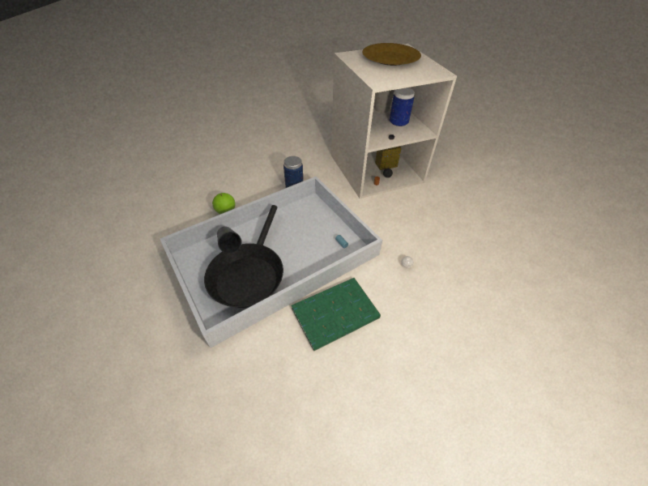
I want to know how far the book at (x=334, y=313) is from the cup at (x=228, y=240). Use centimeters. Tell me briefly.

Estimated: 44.1 cm.

distance camera the jar at (x=292, y=171)
Use centimeters. Answer in a sentence.

It's 123.3 cm away.

Out of the book at (x=334, y=313) and the cup at (x=228, y=240), which one is the farther away? Answer in a sentence.

It's the cup.

i need the depth for point (x=351, y=331)
Use centimeters. Answer in a sentence.

Its depth is about 92.2 cm.

